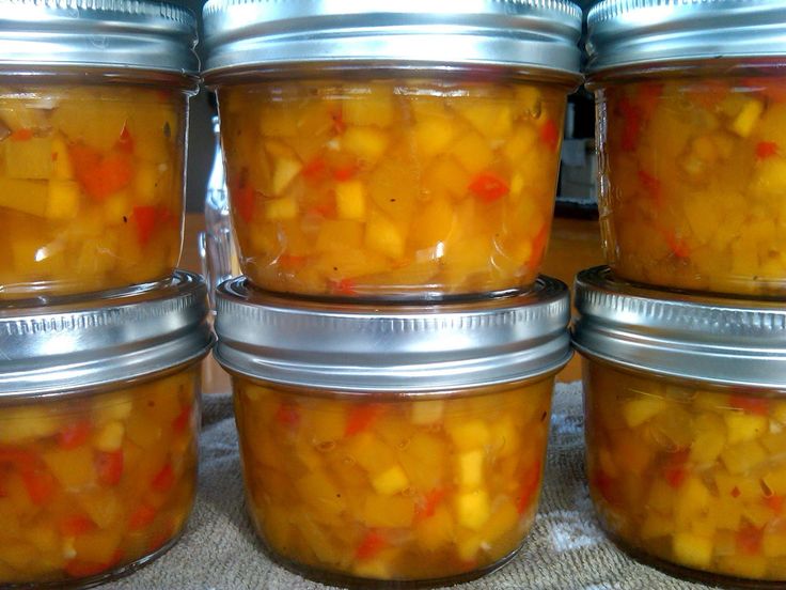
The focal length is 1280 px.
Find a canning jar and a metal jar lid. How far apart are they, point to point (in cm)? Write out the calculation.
Canning jar: at (392, 429), depth: about 31.2 cm
Metal jar lid: at (393, 341), depth: about 31.3 cm
Difference across the image: about 2.1 cm
Depth difference = 31.3 - 31.2 = 0.1 cm
Straight-line distance = sqrt(difference across the image^2 + depth difference^2) = sqrt(2.1^2 + 0.1^2) = 2.1 cm
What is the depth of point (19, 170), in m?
0.305
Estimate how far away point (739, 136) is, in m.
0.308
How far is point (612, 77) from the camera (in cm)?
33.1
